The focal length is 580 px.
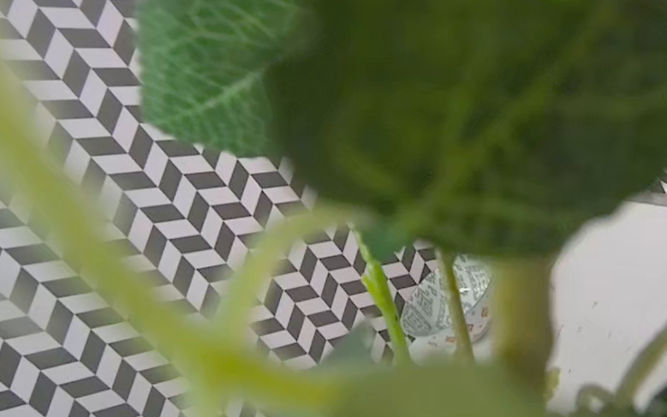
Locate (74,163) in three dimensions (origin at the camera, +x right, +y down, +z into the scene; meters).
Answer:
(-0.229, -0.041, 0.599)

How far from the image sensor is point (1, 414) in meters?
0.627

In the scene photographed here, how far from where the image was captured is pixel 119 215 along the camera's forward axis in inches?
24.67

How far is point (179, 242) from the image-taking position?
0.660 metres

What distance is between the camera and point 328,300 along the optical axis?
0.760 meters

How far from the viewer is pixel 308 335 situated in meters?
0.756

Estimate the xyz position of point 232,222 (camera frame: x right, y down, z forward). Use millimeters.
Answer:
(-103, 12, 681)

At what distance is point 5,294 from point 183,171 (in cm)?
17.9

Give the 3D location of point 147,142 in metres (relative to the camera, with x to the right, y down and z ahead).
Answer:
(-0.175, -0.063, 0.622)

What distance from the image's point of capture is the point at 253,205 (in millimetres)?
690

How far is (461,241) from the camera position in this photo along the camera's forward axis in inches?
2.65

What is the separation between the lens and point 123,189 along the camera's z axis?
624 mm

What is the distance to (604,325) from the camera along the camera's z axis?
1.576ft
